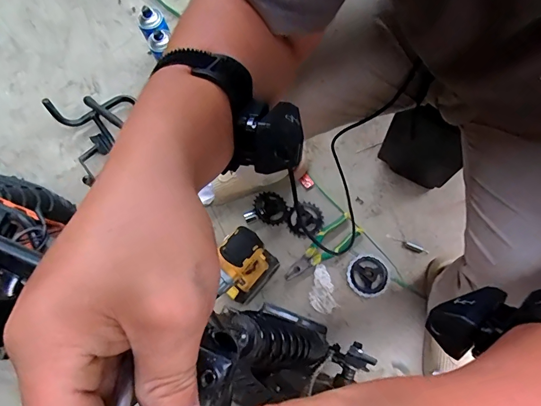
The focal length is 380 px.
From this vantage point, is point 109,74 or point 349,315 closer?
point 349,315

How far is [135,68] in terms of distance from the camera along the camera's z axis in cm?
100.3

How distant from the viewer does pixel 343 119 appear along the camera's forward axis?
0.50m

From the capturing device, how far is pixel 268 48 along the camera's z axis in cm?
30.0

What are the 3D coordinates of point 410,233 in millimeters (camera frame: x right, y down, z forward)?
(314, 69, 842)

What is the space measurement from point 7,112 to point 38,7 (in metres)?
0.32

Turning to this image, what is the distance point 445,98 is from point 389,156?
13.08 inches

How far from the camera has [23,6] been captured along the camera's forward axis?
1.04 meters

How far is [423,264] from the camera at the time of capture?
81.6 cm

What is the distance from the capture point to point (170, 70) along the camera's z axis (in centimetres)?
23.8

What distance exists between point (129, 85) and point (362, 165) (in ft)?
2.10

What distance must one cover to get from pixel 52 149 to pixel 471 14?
973 millimetres

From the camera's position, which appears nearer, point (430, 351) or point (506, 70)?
point (506, 70)

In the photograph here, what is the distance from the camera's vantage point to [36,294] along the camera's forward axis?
13.1 centimetres

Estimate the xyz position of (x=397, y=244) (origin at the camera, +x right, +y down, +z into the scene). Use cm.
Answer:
(28.0, 9.3, 83.4)

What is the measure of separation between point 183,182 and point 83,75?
99.3 cm

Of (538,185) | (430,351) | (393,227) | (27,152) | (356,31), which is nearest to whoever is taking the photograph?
(538,185)

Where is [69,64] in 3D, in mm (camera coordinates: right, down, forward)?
(-534, -367, 998)

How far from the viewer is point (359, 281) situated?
81.3 cm

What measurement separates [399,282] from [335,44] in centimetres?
55.7

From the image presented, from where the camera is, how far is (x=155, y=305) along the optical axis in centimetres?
13.6

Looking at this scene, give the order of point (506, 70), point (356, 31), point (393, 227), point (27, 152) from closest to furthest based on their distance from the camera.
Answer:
point (506, 70) < point (356, 31) < point (393, 227) < point (27, 152)

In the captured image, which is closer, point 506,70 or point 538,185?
point 506,70
